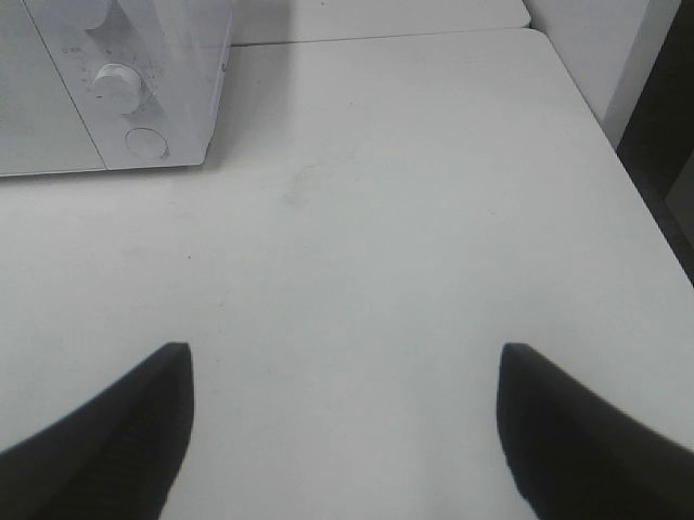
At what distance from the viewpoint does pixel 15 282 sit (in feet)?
1.496

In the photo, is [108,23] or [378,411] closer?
[378,411]

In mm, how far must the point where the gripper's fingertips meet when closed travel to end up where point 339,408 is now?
260

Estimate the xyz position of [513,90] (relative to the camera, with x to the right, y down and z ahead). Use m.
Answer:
(0.185, -0.166, 0.606)

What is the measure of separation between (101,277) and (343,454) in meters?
0.252

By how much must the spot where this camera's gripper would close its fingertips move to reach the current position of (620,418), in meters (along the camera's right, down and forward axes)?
(0.044, -0.002, -0.032)

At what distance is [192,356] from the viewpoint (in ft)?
1.314

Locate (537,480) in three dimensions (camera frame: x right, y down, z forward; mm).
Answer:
(35, 45, 102)

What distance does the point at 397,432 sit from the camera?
0.354 m

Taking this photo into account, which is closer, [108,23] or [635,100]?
[108,23]

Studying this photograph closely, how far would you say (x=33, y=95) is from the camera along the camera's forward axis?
18.01 inches

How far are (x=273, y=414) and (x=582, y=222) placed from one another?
0.304 meters

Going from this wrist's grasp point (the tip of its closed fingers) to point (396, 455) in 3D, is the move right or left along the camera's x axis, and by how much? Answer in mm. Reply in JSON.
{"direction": "right", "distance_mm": 31}

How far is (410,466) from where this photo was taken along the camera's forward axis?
0.340m

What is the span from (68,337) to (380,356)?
0.780 ft

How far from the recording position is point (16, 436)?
36.9 cm

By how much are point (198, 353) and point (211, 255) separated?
95mm

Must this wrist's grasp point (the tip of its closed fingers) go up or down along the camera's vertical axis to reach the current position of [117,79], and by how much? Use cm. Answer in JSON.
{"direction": "up", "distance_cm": 15.7}

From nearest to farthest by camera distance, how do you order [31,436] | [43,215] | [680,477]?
[680,477] → [31,436] → [43,215]

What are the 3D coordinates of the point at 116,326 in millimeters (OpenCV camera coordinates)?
(-178, 67, 422)

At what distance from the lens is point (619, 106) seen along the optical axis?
0.555 metres

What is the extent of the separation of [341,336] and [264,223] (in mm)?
138

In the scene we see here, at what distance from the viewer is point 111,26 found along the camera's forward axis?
0.413m

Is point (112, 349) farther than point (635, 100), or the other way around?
point (635, 100)

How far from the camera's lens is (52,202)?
51.9cm

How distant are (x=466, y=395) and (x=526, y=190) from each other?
218 millimetres

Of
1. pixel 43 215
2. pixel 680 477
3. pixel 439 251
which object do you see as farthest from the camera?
pixel 43 215
